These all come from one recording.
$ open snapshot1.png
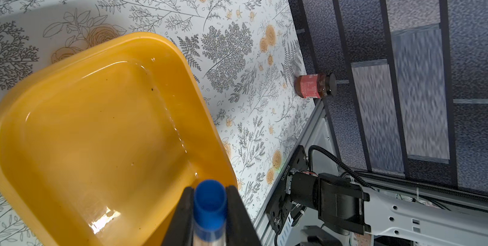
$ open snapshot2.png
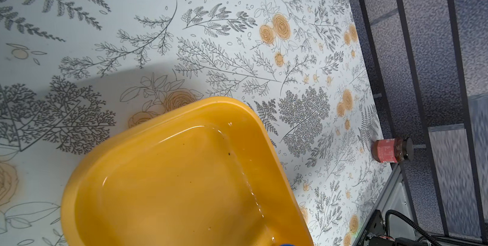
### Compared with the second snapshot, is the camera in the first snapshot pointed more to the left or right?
right

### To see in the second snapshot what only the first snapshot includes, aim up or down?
down

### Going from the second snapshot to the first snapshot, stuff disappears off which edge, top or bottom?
top

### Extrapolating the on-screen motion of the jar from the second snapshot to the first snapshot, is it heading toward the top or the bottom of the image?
the top

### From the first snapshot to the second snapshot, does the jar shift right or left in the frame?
right

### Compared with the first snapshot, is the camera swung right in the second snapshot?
no

